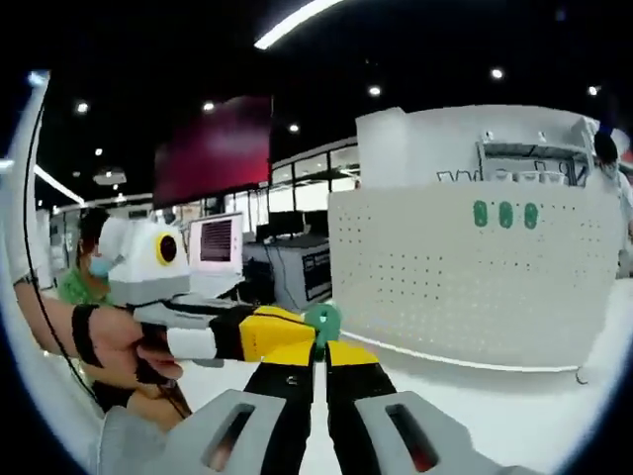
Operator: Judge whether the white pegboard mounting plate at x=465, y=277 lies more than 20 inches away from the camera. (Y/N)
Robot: N.
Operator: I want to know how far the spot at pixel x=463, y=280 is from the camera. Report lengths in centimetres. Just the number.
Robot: 31.5
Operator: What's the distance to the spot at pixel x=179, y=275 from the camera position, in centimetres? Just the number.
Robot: 15.0
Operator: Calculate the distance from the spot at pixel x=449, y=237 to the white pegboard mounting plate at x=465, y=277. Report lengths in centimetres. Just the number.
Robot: 8.0
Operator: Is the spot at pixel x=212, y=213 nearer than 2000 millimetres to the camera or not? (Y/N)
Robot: N.
